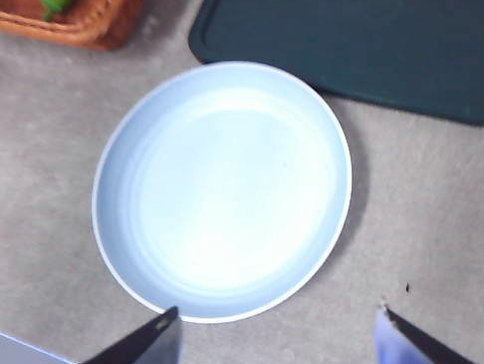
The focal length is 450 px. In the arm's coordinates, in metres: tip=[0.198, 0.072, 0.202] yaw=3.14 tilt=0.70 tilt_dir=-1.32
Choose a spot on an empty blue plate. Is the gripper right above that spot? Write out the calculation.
Empty blue plate: at (220, 188)
Going straight down, the gripper lands at: (336, 360)
Offset right in the image ≈ -0.089 m
Offset up in the image ≈ 0.131 m
Image right, in the arm's axes = (cos(yaw), sin(yaw)) = (cos(3.14), sin(3.14)) = (-1.000, 0.002)
Image up, in the arm's axes = (-sin(yaw), cos(yaw)) = (-0.002, -1.000)
Move = offset right * image right + offset up * image up = -0.089 * (-1.000, 0.002) + 0.131 * (-0.002, -1.000) = (0.089, -0.131) m
Goal = tip + move = (0.198, 0.072) + (0.089, -0.131) = (0.287, -0.059) m
Distance to move = sqrt(0.089^2 + (-0.131)^2) = 0.158 m
Lined up (within 0.02 m)? 0.158 >= 0.02, so no
